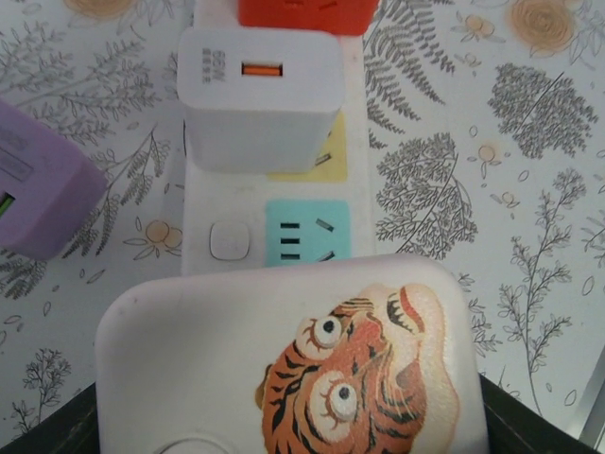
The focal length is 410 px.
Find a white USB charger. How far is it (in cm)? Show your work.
Position in the image: (259, 75)
Edge pixels: (181, 101), (343, 101)
Apparent size = 343 - 181 = 162 px
Physical size ≈ 4.8 cm
Depth = focal length · physical size / apparent size = 410 · 4.8 / 162 = 12.1 cm
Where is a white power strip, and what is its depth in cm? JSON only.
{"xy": [273, 219], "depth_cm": 16.3}
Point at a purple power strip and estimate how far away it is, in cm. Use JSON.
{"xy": [1, 174], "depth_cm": 15.7}
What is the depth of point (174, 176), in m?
0.196
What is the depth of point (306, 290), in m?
0.061
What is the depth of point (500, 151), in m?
0.218
